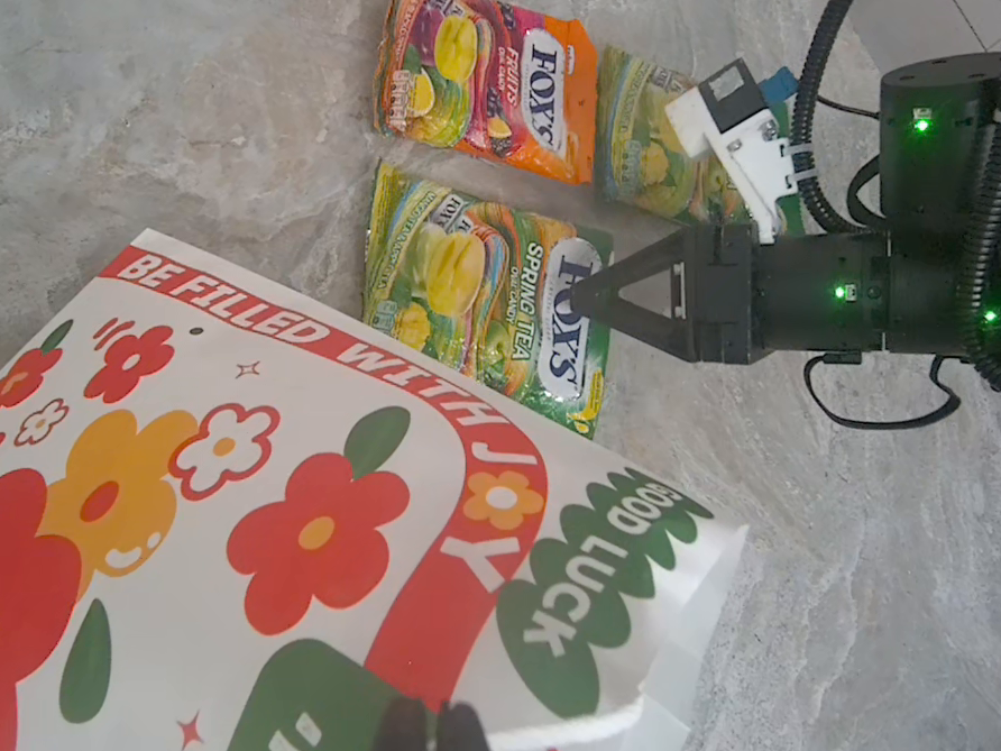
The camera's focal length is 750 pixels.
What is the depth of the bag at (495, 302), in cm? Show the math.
Real size ~ 16.5 cm
Endpoints: (366, 262), (608, 338)
Apparent size = sqrt((608 - 366)**2 + (338 - 262)**2) = 254 px
Depth = focal length * real size / apparent size = 750 * 16.5 / 254 = 48.7 cm
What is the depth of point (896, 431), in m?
0.54
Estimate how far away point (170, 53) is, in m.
0.48
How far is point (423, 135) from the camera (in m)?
0.50
